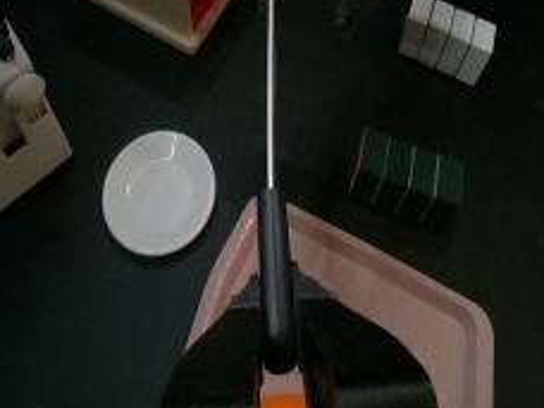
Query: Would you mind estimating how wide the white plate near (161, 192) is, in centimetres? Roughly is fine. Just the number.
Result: 9
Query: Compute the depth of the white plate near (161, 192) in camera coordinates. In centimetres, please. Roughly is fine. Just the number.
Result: 32
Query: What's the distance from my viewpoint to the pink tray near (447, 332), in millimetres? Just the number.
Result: 291
